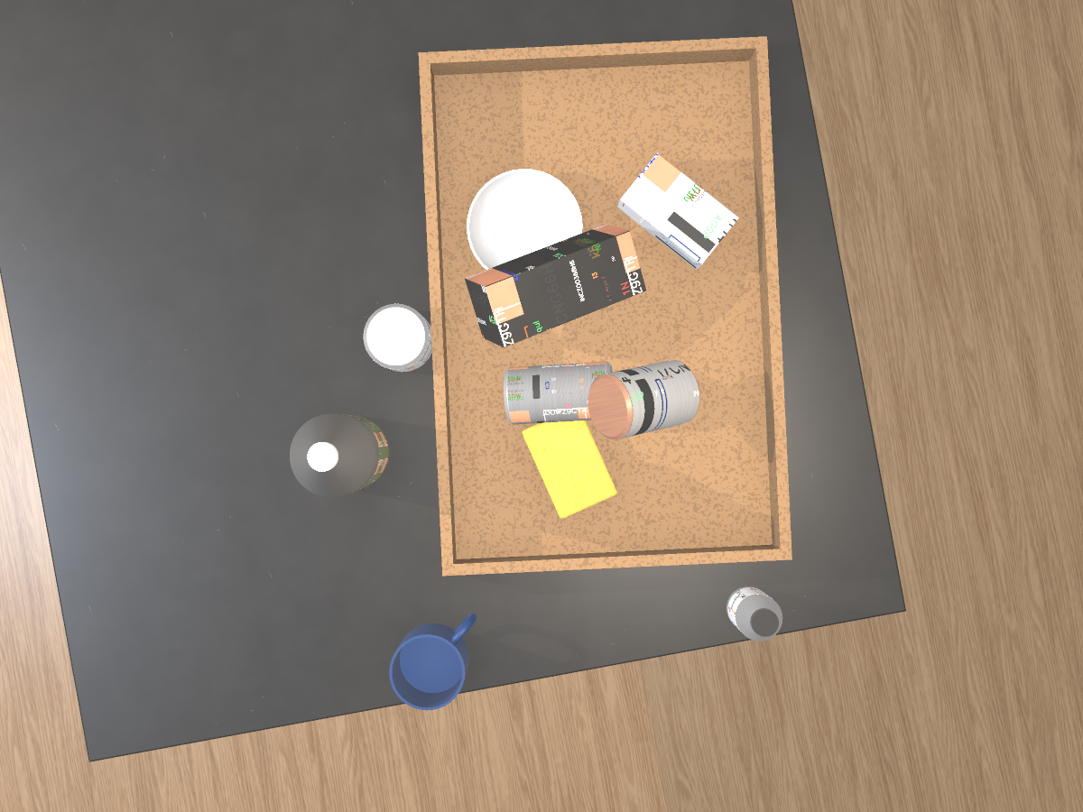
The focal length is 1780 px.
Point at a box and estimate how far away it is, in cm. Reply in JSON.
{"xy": [677, 211], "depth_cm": 204.3}
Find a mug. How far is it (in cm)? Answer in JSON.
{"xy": [430, 665], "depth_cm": 210.8}
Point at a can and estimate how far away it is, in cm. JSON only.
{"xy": [643, 399], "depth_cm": 195.4}
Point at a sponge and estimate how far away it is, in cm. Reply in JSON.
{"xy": [569, 465], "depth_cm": 208.0}
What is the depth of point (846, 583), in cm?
211.3
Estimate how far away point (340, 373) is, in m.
2.116
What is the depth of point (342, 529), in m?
2.114
